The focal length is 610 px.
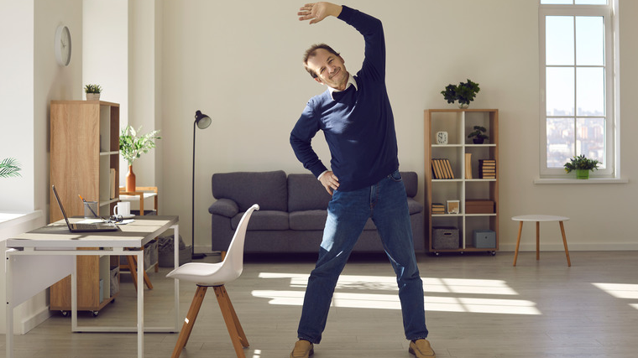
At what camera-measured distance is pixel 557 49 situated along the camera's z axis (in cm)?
693

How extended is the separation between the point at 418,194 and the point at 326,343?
3.65 m

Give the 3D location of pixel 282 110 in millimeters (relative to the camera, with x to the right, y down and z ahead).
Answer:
(-411, -775, 6851)

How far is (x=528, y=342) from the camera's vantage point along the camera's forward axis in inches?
136

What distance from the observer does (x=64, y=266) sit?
359 centimetres

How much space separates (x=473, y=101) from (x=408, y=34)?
41.2 inches

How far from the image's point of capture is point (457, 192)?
22.5 ft

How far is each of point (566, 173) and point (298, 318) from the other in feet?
14.2

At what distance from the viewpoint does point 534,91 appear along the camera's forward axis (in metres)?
6.89

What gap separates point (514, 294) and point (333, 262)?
2.17m

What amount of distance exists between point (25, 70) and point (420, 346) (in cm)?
288

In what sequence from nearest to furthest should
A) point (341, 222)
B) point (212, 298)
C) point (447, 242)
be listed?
point (341, 222) → point (212, 298) → point (447, 242)

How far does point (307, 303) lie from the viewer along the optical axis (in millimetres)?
3126

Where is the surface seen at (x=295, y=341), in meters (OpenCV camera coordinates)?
(-0.14, 0.94, 3.50)

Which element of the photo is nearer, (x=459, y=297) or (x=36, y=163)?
(x=36, y=163)

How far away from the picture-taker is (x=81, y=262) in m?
4.03

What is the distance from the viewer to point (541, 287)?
4.91m

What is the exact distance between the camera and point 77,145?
13.1 ft

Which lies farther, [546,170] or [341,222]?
[546,170]

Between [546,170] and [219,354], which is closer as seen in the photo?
[219,354]

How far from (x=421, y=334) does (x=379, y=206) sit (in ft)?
2.32

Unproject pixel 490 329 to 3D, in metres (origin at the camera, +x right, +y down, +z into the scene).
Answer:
(1.05, 0.92, 3.74)

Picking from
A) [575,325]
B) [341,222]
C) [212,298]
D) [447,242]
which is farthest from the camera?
[447,242]
